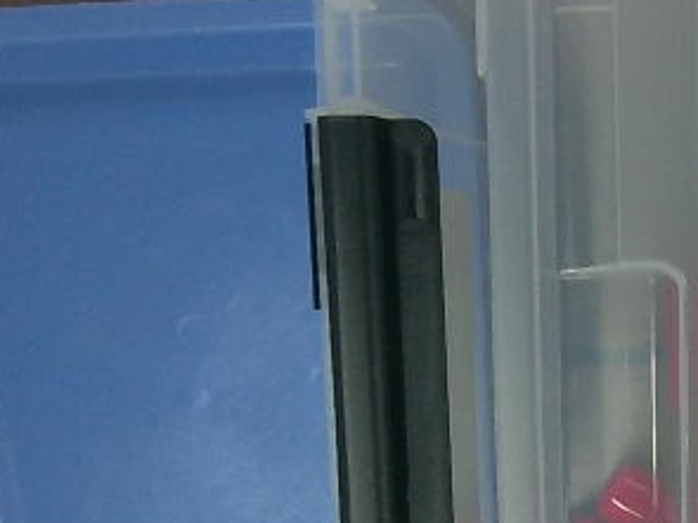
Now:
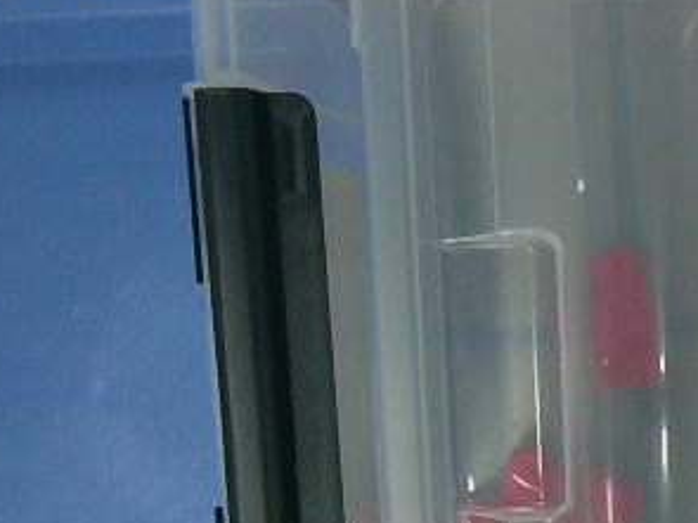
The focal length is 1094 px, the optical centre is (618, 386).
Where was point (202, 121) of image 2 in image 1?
[325, 149]
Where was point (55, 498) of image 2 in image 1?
[158, 507]
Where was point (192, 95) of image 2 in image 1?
[315, 122]
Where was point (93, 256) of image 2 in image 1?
[200, 269]
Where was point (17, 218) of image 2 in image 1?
[128, 231]
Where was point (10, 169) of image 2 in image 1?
[122, 181]
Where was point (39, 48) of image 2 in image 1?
[153, 63]
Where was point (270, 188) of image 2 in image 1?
[391, 216]
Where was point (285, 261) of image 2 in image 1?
[403, 290]
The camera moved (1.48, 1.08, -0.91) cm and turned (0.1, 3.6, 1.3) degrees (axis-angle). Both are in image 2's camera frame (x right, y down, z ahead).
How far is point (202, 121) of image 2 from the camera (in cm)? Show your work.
In image 1: (325, 149)
Lens distortion: small
Corrected for the turn = (325, 149) rotated by (-0.1, -3.6, -1.3) degrees = (245, 154)
Disparity in x = 245 - 202 = 43 px
Pixels from centre = 245 - 618 = -373 px
Depth = (focal length × move right - pixels from centre × move ahead) / disparity = (1094 × 1.48 - (-373) × (-0.91)) / 43 = (1619.12 - 339.43) / 43 = 1279.69 / 43 = 29.8 cm
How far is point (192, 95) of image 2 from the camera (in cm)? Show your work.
In image 1: (315, 122)
Lens distortion: small
Corrected for the turn = (315, 122) rotated by (-0.1, -3.6, -1.3) degrees = (234, 127)
Disparity in x = 234 - 192 = 42 px
Pixels from centre = 234 - 618 = -384 px
Depth = (focal length × move right - pixels from centre × move ahead) / disparity = (1094 × 1.48 - (-384) × (-0.91)) / 42 = (1619.12 - 349.44) / 42 = 1269.68 / 42 = 30.2 cm
